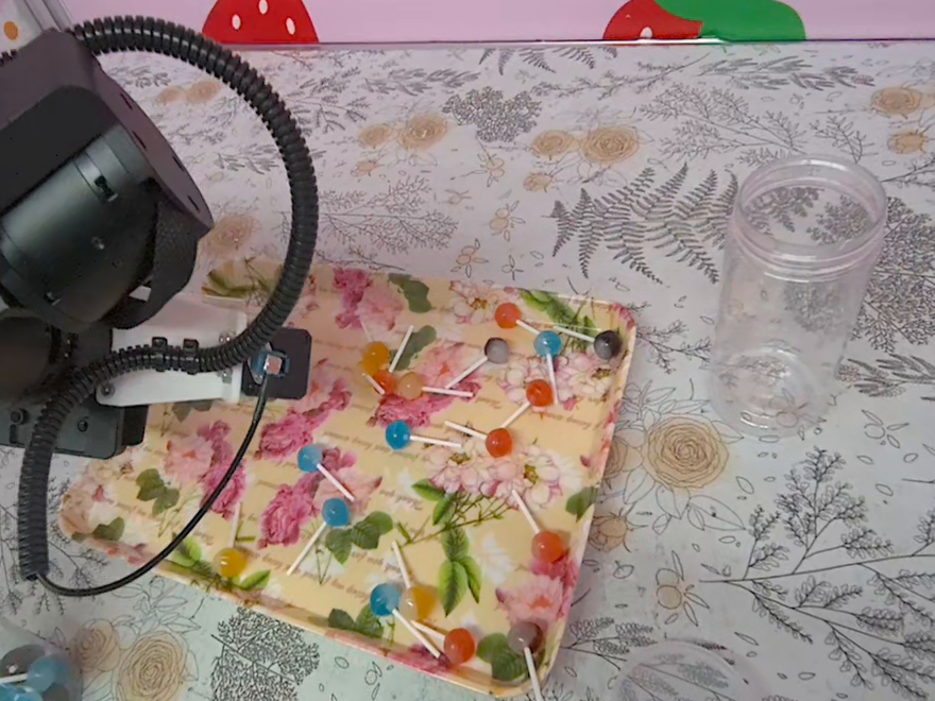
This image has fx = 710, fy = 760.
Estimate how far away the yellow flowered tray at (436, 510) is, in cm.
39.7
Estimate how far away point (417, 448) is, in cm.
39.6
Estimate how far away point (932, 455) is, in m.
0.327
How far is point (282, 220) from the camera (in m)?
0.555
